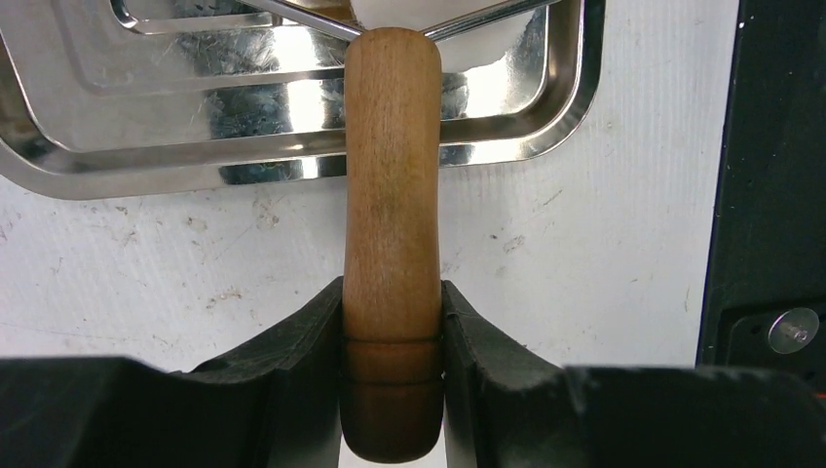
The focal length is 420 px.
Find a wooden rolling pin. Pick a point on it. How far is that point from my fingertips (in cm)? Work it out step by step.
Where the fingertips would meet: at (396, 287), depth ≈ 14.9 cm
Wooden rolling pin: at (392, 185), depth ≈ 11.6 cm
Ahead = object depth − fingertip depth = 11.6 − 14.9 = -3.3 cm
Right of the fingertips ≈ 0.0 cm
Down from the fingertips ≈ -3.2 cm
Total distance = √(ahead² + right² + down²) = √((-3.3)² + 0.0² + (-3.2)²) = 4.6 cm
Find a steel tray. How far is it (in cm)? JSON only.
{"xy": [146, 172], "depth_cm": 18.6}
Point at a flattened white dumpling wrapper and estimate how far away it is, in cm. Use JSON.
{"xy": [477, 44], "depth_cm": 16.9}
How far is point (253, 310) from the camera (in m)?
0.21
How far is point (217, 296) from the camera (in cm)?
21.0
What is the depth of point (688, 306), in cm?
23.8
